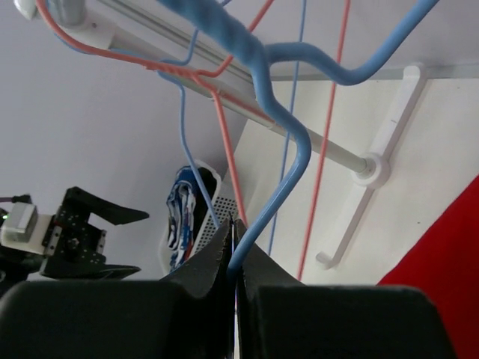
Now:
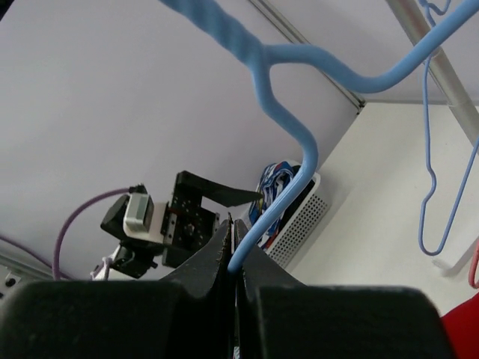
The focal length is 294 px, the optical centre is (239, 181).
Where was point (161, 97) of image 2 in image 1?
[37, 133]
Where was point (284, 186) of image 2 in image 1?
[186, 198]
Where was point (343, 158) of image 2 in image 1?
[248, 148]
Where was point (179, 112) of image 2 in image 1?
[63, 143]
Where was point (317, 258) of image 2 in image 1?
hidden
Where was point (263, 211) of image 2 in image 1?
[172, 225]
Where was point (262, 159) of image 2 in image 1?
[172, 165]
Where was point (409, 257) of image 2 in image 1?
[303, 251]
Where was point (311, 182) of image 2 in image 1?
[214, 185]
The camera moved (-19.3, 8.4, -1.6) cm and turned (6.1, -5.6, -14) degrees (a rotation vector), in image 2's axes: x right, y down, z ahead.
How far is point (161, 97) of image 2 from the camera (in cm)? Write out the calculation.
In image 1: (37, 133)
Lens distortion: small
With the camera's turn undone = (37, 133) rotated by (-6.1, 5.6, 14) degrees = (92, 126)
Shift in x = 92 - 161 = -69 px
Pixels from centre = 92 - 239 = -147 px
Depth = (focal length * move right - pixels from centre * move ahead) / shift = (294 * (-19.3) - (-147) * (-1.6)) / (-69) = (-5674.2 - 235.2) / (-69) = -5909.4 / (-69) = 85.6 cm
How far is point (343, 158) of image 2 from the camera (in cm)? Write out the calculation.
In image 1: (248, 148)
Lens distortion: small
With the camera's turn undone = (248, 148) rotated by (-6.1, 5.6, 14) degrees = (281, 186)
Shift in x = 281 - 343 = -62 px
Pixels from centre = 281 - 239 = 42 px
Depth = (focal length * move right - pixels from centre * move ahead) / shift = (294 * (-19.3) - 42 * (-1.6)) / (-62) = (-5674.2 - (-67.2)) / (-62) = -5607 / (-62) = 90.4 cm
